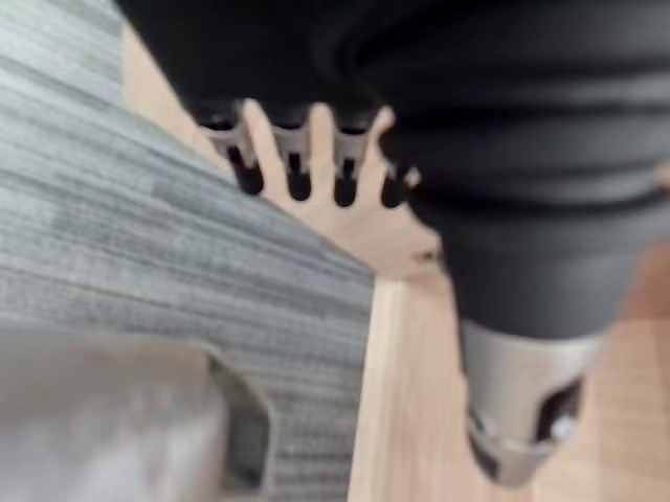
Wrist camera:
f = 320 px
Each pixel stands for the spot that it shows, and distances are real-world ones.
Input: What's the length of the vector from the spot at pixel [576, 296] to the spot at pixel [116, 54]? Round it. Don't use digits.
Output: Twenty-two inches
Input: Estimate the distance from the camera to the spot at pixel [330, 307]. Round it. Don't use digits.
Output: Nineteen inches
Input: How far is the spot at pixel [330, 307] located from the spot at pixel [645, 408]? Round it. Don't use digits.
Output: Nineteen inches
Input: Distance from the spot at pixel [247, 208] to the spot at pixel [462, 310]? Round it. Don't use digits.
Output: Seventeen inches
Input: Compute the depth of the spot at pixel [247, 208] in camera coordinates. Round it. Don't use digits.
Output: Eighteen inches
Input: Depth comparison between the spot at pixel [116, 54] and the spot at pixel [462, 310]: which is farther?
Output: The spot at pixel [116, 54]
Input: The spot at pixel [645, 408] or the spot at pixel [576, 296], farther from camera?
Output: The spot at pixel [645, 408]
